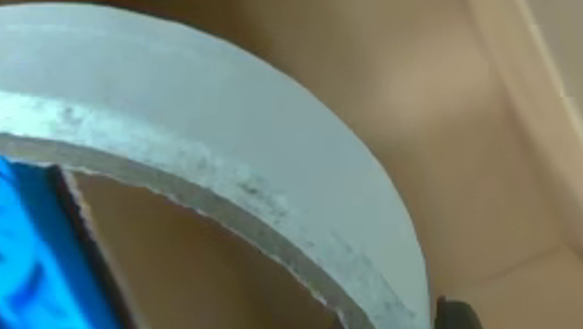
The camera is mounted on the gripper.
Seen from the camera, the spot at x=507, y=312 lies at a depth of 27.2 centimeters.
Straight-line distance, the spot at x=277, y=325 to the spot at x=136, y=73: 24.7 centimeters.
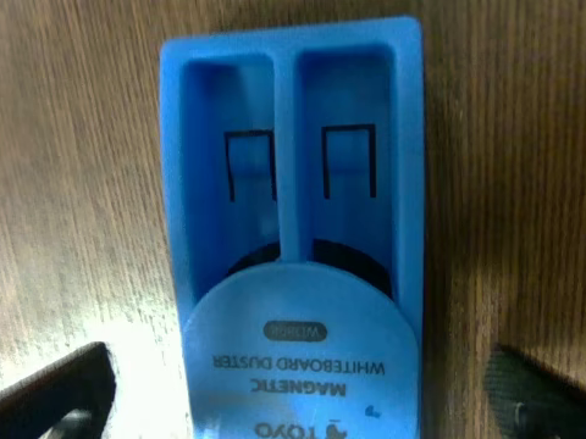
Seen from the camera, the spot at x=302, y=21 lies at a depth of 9.5 centimeters.
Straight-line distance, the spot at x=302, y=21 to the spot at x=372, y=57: 2.6 centimeters.
